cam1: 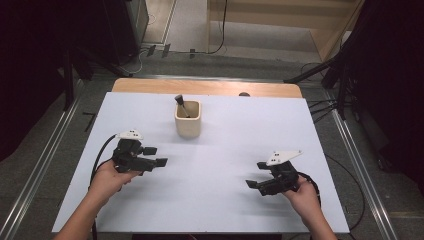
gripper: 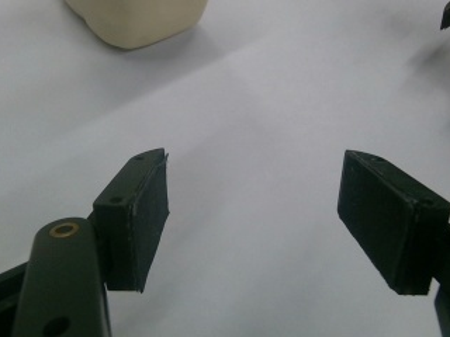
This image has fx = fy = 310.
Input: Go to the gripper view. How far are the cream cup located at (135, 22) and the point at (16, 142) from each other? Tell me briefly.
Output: About 9.0 cm, straight-line.
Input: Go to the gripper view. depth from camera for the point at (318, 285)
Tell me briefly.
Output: Maybe 16.8 cm.
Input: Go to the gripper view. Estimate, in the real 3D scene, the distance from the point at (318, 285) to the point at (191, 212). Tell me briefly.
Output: About 8.1 cm.
